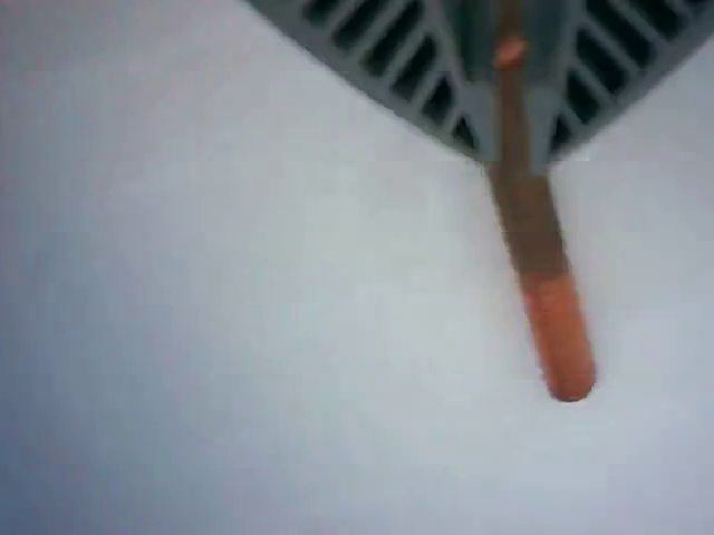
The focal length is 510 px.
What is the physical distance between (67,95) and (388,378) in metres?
0.181

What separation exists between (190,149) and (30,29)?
0.301ft

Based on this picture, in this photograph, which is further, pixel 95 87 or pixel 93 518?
pixel 95 87

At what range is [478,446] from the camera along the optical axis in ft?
0.523

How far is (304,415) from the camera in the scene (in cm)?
16.8

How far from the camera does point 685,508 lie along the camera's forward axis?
147 mm

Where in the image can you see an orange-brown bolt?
(543,292)

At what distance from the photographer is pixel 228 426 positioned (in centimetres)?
16.8

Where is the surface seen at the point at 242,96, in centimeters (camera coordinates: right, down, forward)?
(-4.3, -7.0, 21.5)

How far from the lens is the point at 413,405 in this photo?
0.166m

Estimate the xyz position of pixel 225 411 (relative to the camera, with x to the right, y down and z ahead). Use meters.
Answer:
(-0.040, 0.050, 0.170)

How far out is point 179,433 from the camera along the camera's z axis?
16.8 centimetres

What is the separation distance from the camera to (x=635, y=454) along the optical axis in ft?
0.508

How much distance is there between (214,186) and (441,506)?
14.3cm

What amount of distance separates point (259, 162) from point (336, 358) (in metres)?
0.088

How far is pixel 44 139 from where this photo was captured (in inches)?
8.64
